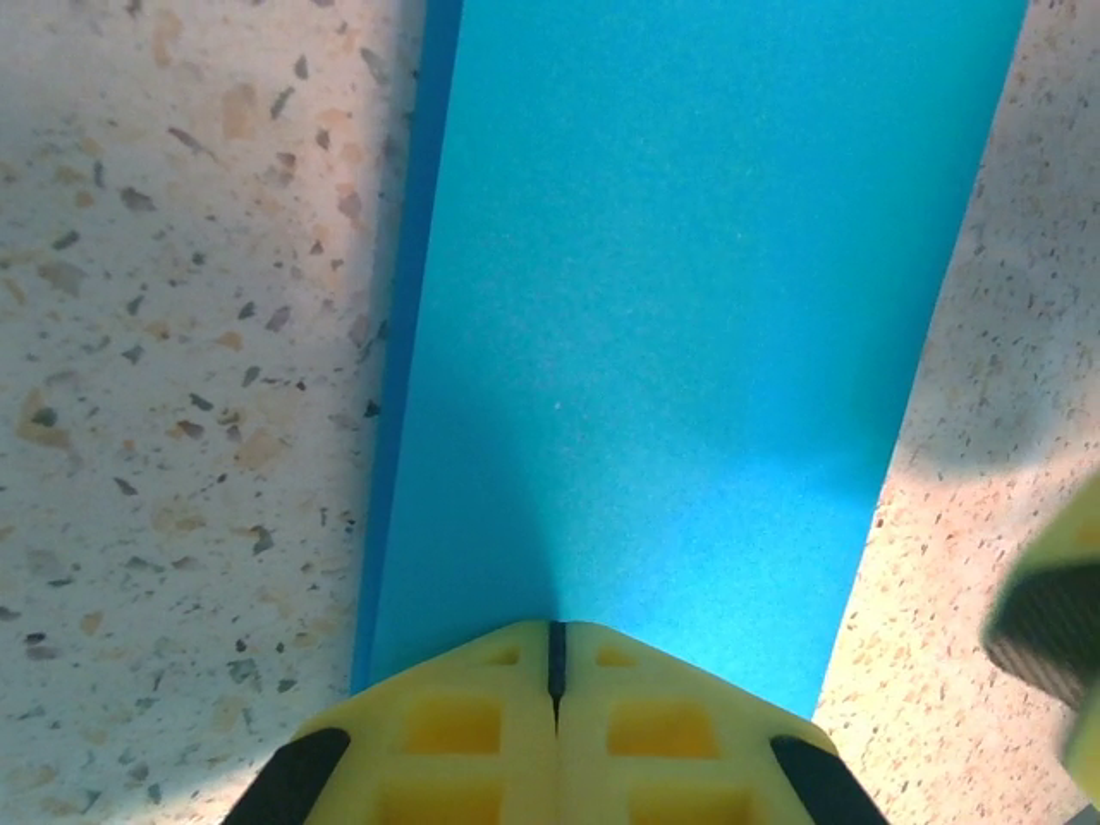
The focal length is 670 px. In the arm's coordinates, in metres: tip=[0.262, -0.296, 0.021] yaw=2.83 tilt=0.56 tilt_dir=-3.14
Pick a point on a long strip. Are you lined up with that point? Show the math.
Long strip: pixel (688, 344)
Spot straight below the gripper: (526, 621)
Offset right in the picture ~ 0.027 m
Offset up in the picture ~ 0.040 m
Picture right, in the arm's axes = (cos(yaw), sin(yaw)) = (cos(2.83), sin(2.83)) = (-0.952, 0.307)
Picture up, in the arm's axes = (-sin(yaw), cos(yaw)) = (-0.307, -0.952)
Move = offset right * picture right + offset up * picture up = 0.027 * (-0.952, 0.307) + 0.040 * (-0.307, -0.952) = (-0.038, -0.030) m
Goal = tip + move = (0.262, -0.296) + (-0.038, -0.030) = (0.224, -0.326) m
Distance to move = sqrt((-0.038)**2 + (-0.030)**2) = 0.048 m
Lined up (within 0.02 m)? 0.048 >= 0.02, so no
